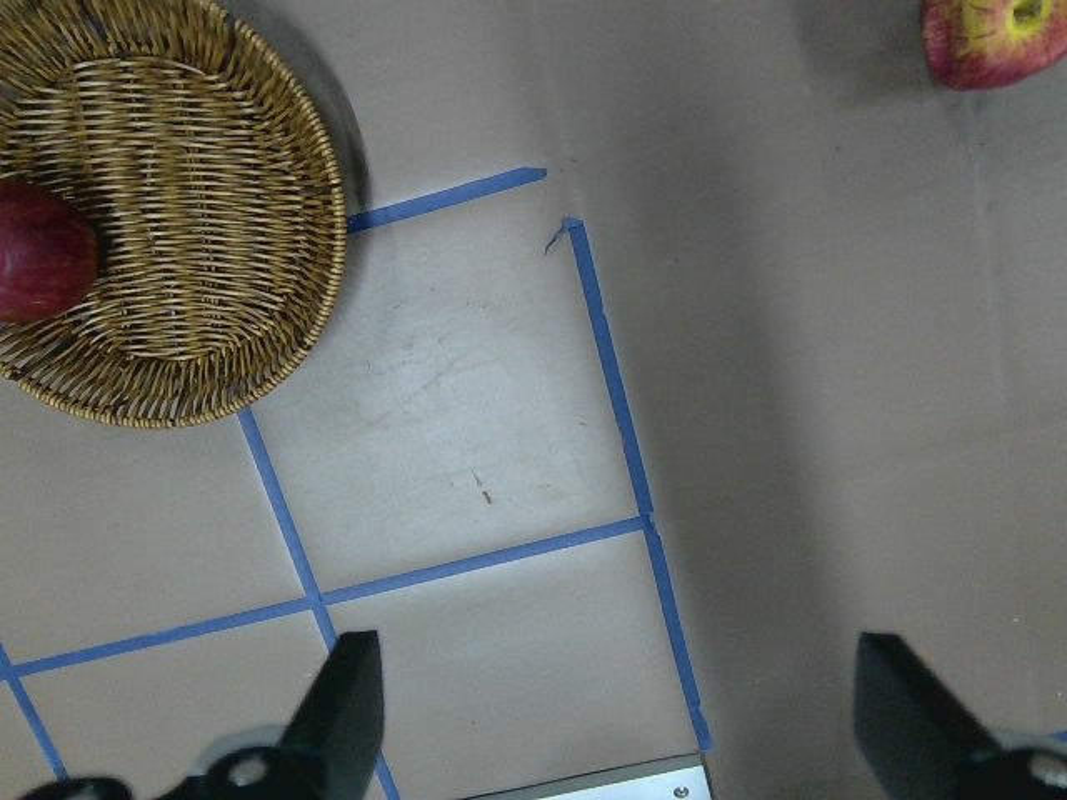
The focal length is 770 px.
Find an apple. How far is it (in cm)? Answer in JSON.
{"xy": [45, 240], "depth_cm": 41.1}
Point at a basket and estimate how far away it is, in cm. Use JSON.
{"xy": [154, 112], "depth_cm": 44.3}
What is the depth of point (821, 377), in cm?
49.1
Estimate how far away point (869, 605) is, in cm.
53.1
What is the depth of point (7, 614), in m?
0.536
